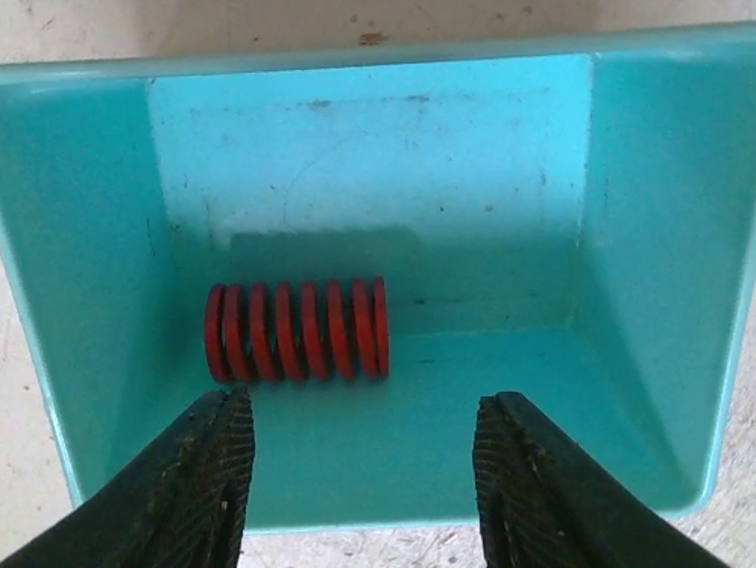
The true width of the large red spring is 2.5 cm.
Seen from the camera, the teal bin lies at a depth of 18.0 cm.
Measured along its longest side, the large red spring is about 5.4 cm.
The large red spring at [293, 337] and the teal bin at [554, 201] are 8.9 cm apart.
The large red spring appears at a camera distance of 17.5 cm.
